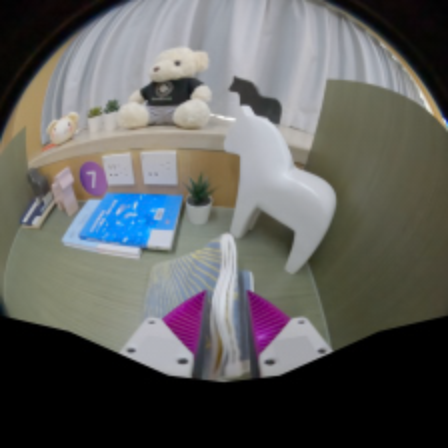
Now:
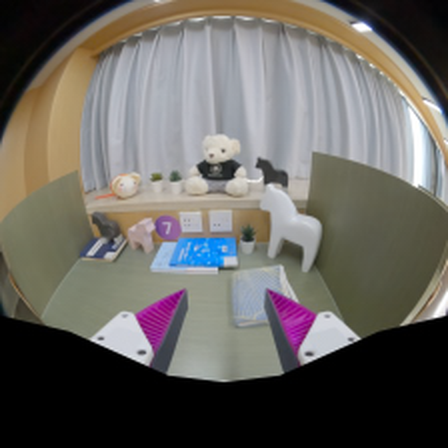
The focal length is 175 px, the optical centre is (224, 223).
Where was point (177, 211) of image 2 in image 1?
[101, 154]
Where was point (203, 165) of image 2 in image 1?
[149, 87]
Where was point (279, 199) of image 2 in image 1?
[259, 132]
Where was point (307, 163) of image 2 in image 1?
[308, 111]
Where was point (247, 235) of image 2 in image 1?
[196, 193]
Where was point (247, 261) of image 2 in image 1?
[190, 239]
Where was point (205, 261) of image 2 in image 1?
[122, 234]
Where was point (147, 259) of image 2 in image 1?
[66, 224]
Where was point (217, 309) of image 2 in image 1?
[123, 327]
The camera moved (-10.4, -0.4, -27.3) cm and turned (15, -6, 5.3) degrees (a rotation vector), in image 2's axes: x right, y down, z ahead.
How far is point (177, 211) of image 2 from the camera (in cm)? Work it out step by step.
Same point in image 1: (101, 154)
Lens distortion: too large to triangulate
Estimated depth ≈ 67.6 cm
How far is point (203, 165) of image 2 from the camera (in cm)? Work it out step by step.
Same point in image 1: (149, 87)
Lens distortion: too large to triangulate
Estimated depth ≈ 69.4 cm
